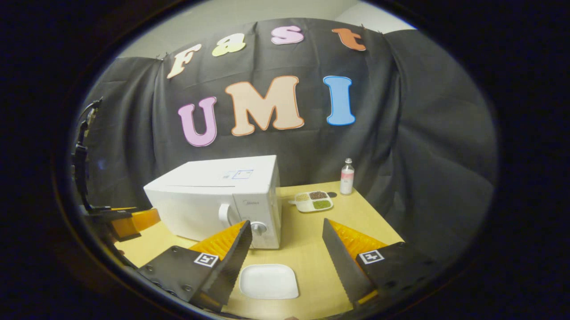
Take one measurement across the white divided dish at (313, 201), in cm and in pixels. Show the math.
Actual span ≈ 17.2 cm
Edge pixels: (294, 204), (331, 199)
Span in the image = sqrt((331 - 294)^2 + (204 - 199)^2) = 37 px
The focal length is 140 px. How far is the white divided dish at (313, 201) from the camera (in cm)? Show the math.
Distance from the camera = focal length * actual span / span in the image = 140 * 17.2 / 37 = 65.1 cm
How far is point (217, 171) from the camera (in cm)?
42.2
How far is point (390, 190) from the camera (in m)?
0.802
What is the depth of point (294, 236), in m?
0.438
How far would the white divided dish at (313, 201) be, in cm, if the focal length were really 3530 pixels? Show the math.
Distance from the camera = focal length * actual span / span in the image = 3530 * 17.2 / 37 = 1641.0 cm
